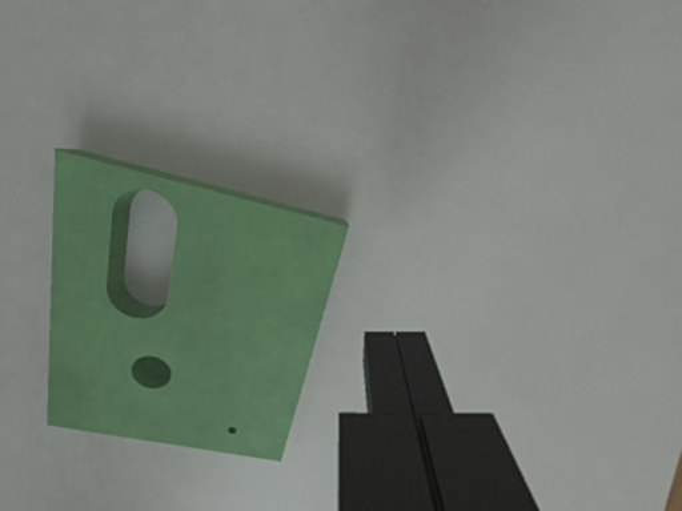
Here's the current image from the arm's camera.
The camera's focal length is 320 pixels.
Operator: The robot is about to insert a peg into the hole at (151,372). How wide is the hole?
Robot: 0.022 m
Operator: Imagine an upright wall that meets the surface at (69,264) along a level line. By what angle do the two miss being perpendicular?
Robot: 0°
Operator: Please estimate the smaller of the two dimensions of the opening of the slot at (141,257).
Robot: 0.030 m
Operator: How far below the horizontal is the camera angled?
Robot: 73°
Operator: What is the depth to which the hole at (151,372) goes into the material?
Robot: 0.012 m
